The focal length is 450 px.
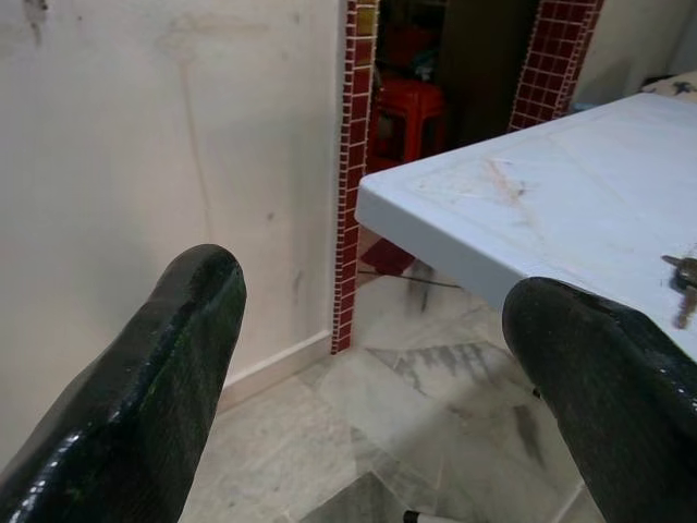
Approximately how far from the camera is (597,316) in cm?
7.6

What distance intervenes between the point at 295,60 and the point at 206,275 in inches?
31.00

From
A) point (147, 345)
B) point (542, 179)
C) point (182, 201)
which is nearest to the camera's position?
point (147, 345)

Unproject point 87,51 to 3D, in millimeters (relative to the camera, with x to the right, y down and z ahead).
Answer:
(-345, -272, 579)

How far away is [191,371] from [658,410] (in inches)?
2.69

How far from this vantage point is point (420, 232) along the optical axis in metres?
0.40

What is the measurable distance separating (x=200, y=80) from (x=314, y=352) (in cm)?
72.1

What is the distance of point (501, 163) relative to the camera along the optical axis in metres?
0.52

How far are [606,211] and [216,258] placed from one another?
433 mm

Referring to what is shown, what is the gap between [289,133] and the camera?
843mm

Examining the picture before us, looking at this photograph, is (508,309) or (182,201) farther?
(182,201)

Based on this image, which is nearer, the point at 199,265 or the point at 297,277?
the point at 199,265

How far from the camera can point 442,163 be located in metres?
0.51

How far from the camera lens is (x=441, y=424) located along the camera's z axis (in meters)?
1.05

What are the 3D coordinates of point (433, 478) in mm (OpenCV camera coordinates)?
(175, 465, 937)

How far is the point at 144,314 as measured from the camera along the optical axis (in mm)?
71

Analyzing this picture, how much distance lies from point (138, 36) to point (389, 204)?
45.5cm

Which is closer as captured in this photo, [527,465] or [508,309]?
[508,309]

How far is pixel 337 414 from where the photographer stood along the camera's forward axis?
1.06m

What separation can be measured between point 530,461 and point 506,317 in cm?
103.5

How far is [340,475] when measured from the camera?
93.7 cm

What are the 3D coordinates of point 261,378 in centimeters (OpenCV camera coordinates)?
(-21.9, 29.0, 108.3)

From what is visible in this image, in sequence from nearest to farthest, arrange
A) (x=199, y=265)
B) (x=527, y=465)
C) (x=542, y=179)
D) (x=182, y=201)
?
(x=199, y=265), (x=542, y=179), (x=182, y=201), (x=527, y=465)
